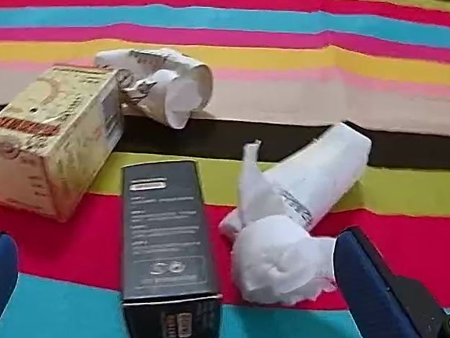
Range to the crushed paper cup at pixel (160, 87)? Not visible? Then just say "null". 291 millimetres
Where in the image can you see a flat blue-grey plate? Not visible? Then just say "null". null
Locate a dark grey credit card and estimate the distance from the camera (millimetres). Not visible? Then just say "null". null
Locate a black box and estimate the distance from the camera (millimetres). Not visible? Then just say "null". (167, 255), 173 millimetres
Hey, how wide's the yellow carton? Not visible? Then just say "null". 70 millimetres
